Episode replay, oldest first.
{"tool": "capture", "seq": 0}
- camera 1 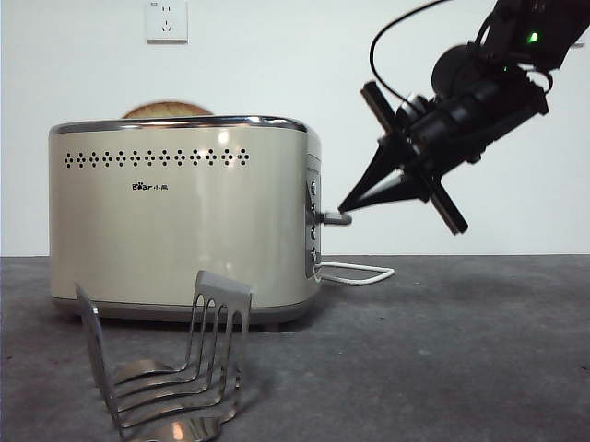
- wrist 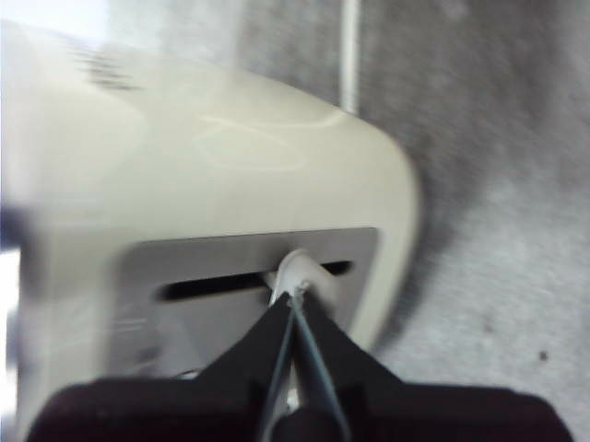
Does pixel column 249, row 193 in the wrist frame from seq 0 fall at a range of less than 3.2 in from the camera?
no
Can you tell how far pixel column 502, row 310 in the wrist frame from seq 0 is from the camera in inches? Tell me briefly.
It's about 7.1 in away.
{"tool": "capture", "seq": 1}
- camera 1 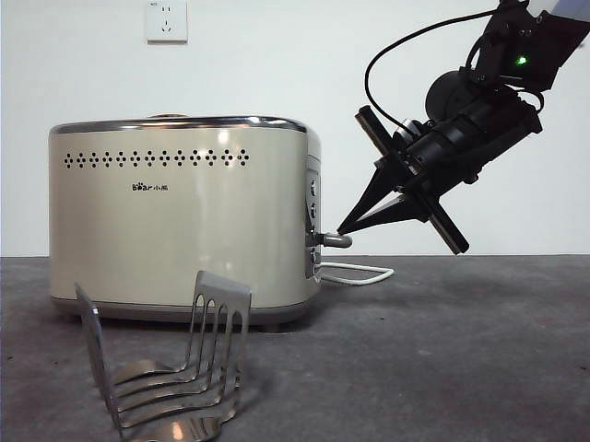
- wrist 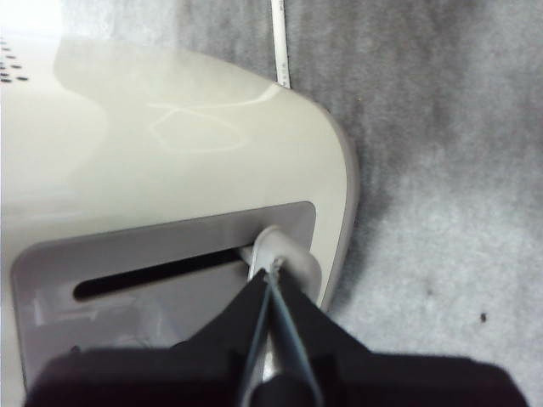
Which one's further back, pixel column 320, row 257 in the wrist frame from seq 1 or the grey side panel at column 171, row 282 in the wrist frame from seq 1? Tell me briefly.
That's pixel column 320, row 257 in the wrist frame from seq 1.
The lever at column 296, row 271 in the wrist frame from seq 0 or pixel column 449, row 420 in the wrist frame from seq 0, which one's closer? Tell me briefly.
Should be pixel column 449, row 420 in the wrist frame from seq 0.
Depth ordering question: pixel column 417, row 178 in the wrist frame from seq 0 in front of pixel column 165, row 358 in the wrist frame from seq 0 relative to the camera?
no
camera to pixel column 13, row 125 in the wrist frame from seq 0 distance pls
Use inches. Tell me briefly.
4.2 in or so.
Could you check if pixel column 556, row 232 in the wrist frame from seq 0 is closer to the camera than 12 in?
yes
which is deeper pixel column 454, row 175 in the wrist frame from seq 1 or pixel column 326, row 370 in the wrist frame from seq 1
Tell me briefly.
Pixel column 454, row 175 in the wrist frame from seq 1 is further away.
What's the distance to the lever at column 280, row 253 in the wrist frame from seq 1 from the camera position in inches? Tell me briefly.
About 5.2 in.
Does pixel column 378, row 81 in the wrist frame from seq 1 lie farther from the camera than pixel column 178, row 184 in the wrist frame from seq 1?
yes
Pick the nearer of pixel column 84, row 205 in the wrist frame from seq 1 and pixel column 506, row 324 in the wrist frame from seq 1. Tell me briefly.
Pixel column 84, row 205 in the wrist frame from seq 1 is closest.
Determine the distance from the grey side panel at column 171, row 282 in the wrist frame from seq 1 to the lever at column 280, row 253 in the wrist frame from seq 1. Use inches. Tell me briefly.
About 1.5 in, straight-line.
